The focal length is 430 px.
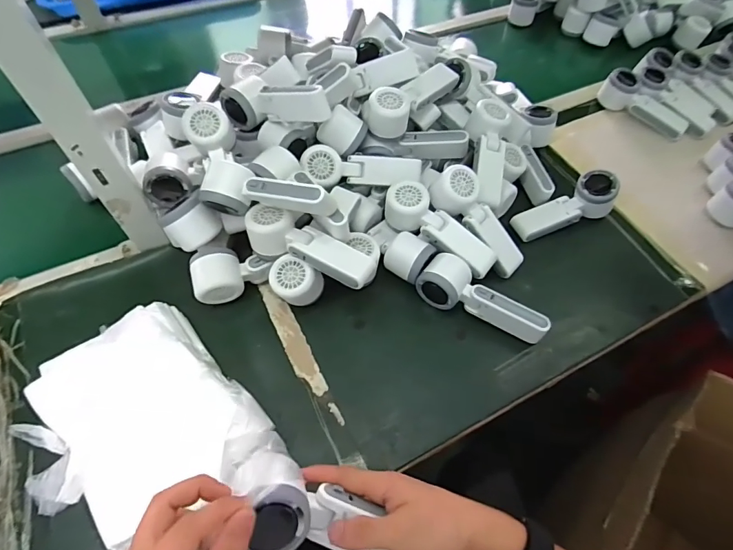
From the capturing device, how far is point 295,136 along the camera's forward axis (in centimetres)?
58.6

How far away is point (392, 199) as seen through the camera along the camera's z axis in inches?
22.02

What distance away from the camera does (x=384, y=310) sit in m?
0.557

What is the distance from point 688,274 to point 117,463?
0.745 meters

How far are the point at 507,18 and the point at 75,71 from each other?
95.0 cm

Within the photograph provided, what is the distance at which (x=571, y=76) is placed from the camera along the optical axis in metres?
0.968

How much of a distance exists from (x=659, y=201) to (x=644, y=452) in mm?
415

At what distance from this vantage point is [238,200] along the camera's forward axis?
520 mm

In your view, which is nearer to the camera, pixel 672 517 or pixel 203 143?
pixel 203 143

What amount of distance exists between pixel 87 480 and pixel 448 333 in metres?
0.400

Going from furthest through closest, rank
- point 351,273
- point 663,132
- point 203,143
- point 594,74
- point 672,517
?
1. point 672,517
2. point 594,74
3. point 663,132
4. point 203,143
5. point 351,273

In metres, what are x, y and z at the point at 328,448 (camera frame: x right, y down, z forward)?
(-0.040, 0.186, 0.463)

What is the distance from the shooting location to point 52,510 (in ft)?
1.387

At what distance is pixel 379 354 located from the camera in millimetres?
530

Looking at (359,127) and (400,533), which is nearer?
(400,533)

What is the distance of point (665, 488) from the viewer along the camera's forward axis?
1.039 meters

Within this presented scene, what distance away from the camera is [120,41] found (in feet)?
3.903

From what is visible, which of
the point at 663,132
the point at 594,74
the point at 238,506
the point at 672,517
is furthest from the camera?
the point at 672,517

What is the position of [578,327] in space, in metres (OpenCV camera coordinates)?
(0.277, 0.069, 0.542)

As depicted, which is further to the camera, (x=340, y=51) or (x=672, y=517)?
(x=672, y=517)

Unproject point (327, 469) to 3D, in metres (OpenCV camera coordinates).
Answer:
(-0.032, 0.165, 0.364)

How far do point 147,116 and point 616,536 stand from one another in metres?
0.934

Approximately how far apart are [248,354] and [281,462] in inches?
8.06
